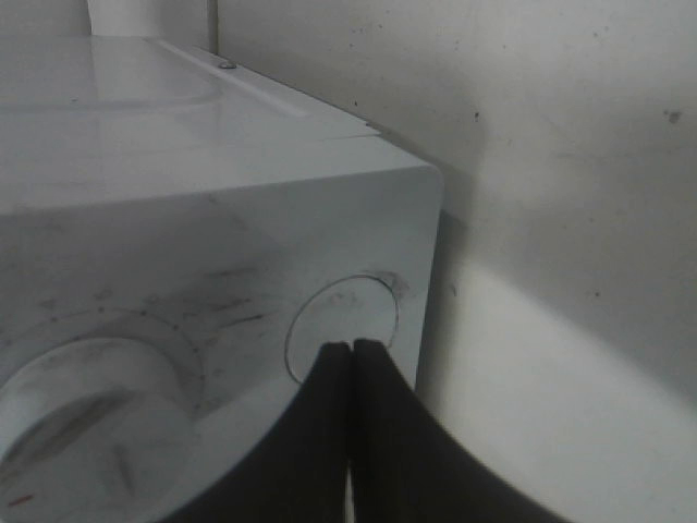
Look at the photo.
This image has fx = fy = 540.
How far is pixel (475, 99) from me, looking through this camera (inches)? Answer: 6.3 inches
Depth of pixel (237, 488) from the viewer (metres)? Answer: 0.066 metres
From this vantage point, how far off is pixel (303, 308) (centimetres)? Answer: 13.8 centimetres
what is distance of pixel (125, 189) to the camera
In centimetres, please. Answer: 11.1 centimetres
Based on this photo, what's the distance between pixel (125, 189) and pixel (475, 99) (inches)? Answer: 3.9 inches
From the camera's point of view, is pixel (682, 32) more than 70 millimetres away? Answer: Yep
